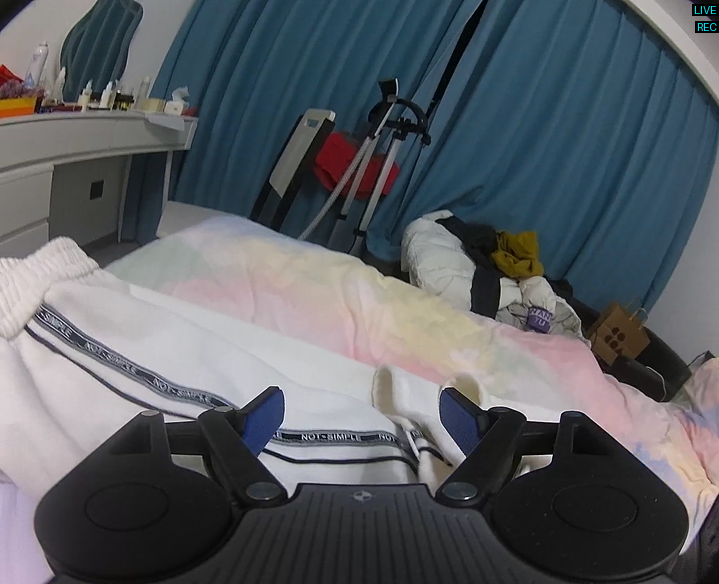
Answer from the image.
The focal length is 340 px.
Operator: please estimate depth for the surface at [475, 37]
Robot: 3.4 feet
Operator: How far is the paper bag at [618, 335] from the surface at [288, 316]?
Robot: 5.7 feet
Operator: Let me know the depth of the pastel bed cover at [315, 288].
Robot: 1.5 feet
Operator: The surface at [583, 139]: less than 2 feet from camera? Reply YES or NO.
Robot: NO
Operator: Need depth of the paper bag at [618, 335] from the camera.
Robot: 4.7 feet
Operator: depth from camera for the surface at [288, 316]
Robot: 1.3 feet
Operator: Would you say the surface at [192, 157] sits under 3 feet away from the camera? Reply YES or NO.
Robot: NO
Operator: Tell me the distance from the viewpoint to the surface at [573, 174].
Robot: 4.4 feet
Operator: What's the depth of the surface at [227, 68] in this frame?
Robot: 4.0 feet
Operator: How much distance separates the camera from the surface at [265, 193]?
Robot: 4.6 feet
